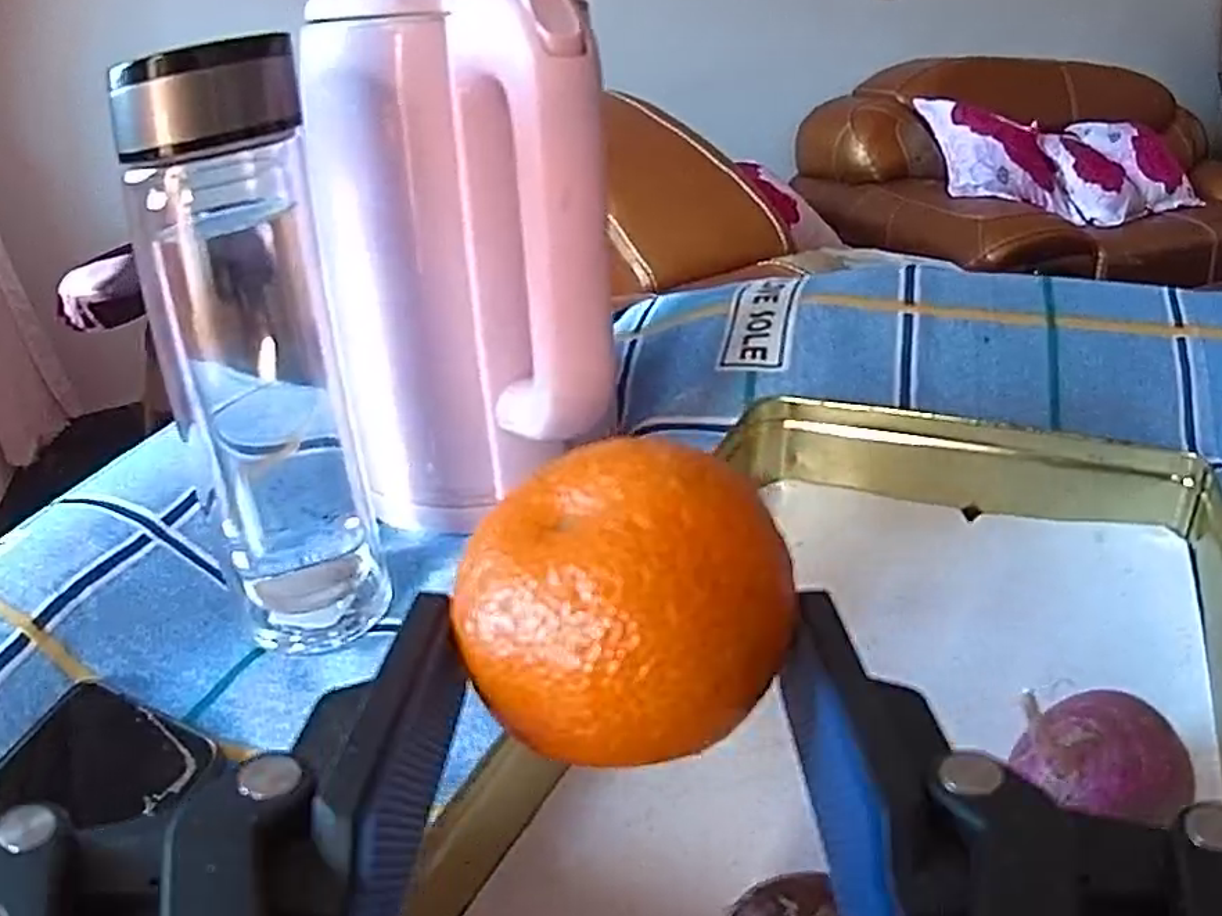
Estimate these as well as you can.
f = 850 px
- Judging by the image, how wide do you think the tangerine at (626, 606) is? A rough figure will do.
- 4 centimetres
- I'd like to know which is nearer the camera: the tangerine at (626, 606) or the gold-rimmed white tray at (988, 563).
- the tangerine
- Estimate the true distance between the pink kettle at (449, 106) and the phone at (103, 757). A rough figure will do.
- 26 centimetres
